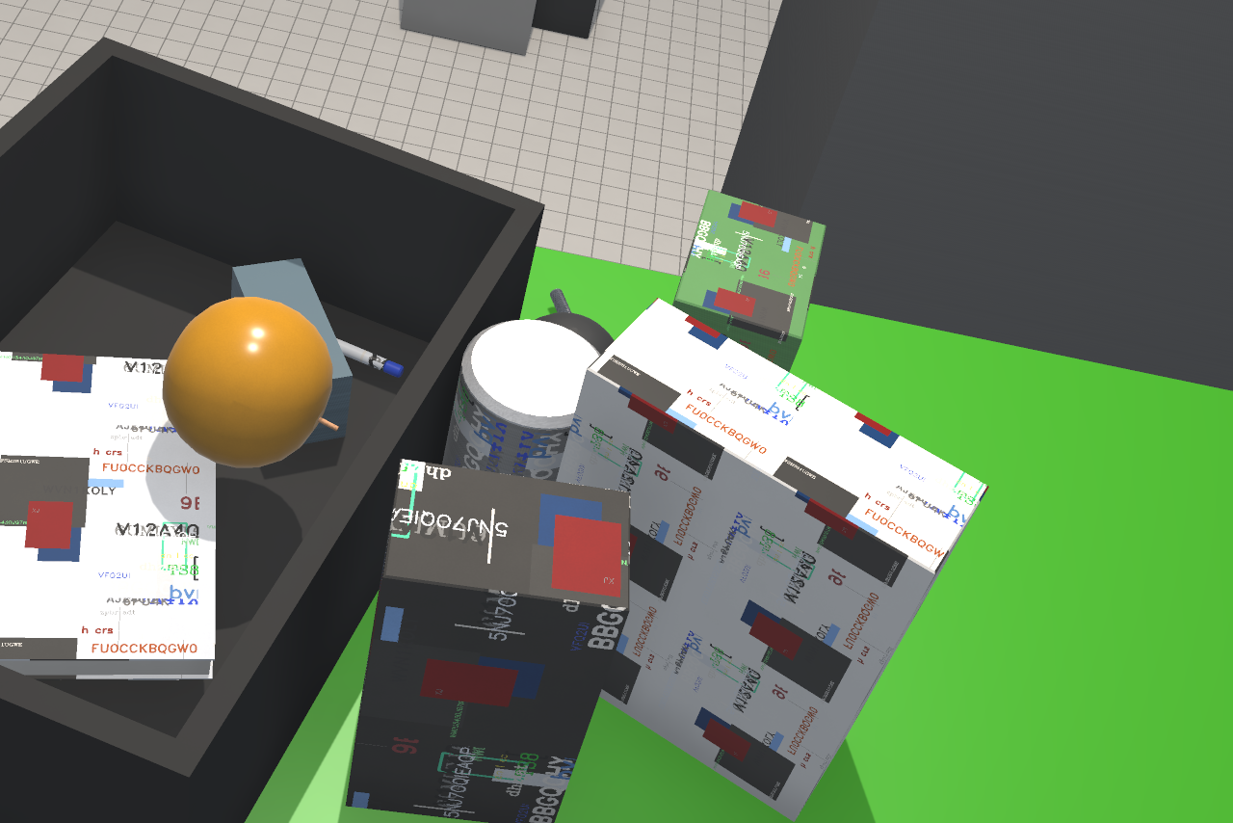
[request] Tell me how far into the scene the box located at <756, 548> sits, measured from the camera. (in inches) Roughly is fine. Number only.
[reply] 26
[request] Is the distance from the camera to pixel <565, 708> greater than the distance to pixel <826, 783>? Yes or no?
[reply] No.
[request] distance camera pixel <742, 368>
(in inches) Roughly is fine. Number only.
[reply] 27
